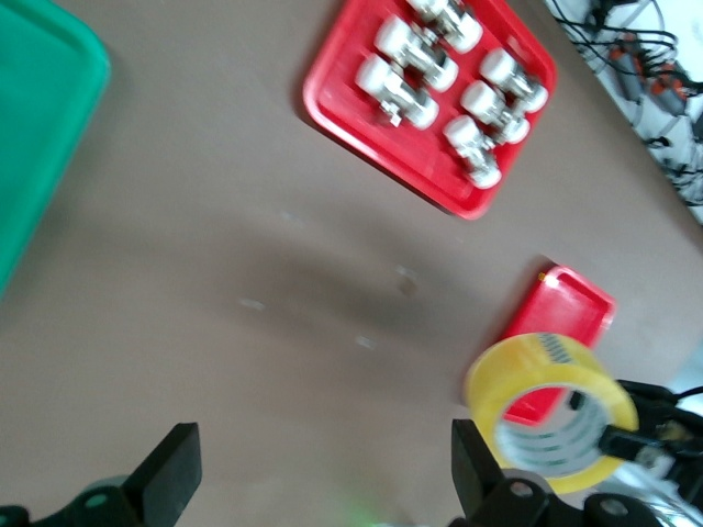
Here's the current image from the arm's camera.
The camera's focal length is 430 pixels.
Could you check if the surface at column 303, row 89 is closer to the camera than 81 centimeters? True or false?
true
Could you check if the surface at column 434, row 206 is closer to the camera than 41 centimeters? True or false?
false
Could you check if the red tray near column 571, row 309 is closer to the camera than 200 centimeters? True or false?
true
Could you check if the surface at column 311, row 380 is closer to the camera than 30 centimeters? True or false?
false
